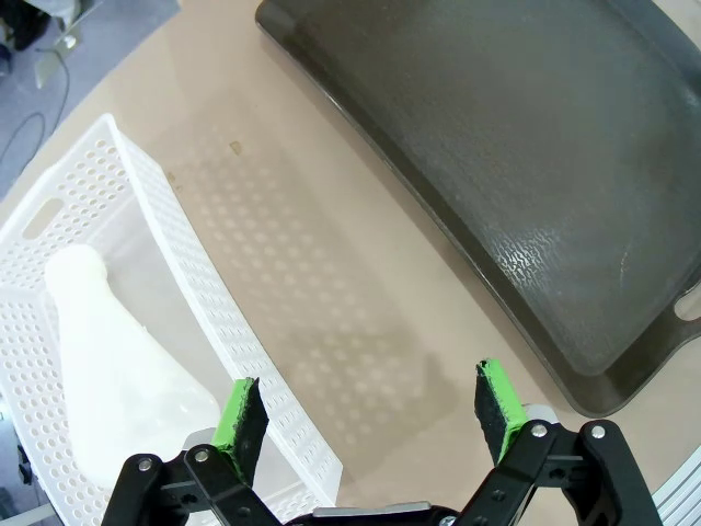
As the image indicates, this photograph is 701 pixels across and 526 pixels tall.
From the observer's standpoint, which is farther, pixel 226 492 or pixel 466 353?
pixel 466 353

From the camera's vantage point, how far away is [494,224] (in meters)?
0.242

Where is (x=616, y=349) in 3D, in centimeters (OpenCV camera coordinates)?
(17.7, 5.4, 22.0)

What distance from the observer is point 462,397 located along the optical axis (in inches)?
9.29

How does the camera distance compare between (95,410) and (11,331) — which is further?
(11,331)

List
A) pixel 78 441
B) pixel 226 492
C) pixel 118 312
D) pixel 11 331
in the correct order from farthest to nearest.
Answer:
pixel 11 331 → pixel 118 312 → pixel 78 441 → pixel 226 492

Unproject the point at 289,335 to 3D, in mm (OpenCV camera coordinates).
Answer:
(-40, 45, 258)

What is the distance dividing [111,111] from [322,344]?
0.294 metres

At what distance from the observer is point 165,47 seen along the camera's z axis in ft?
1.007

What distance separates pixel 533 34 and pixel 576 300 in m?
0.205

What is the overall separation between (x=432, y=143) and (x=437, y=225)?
6.2cm

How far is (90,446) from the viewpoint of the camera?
173 millimetres

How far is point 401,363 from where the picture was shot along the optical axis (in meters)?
0.245

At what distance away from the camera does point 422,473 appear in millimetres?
234

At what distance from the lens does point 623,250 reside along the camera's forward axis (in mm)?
225

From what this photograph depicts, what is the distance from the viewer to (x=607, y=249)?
22.8 cm

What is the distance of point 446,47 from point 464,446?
0.923ft
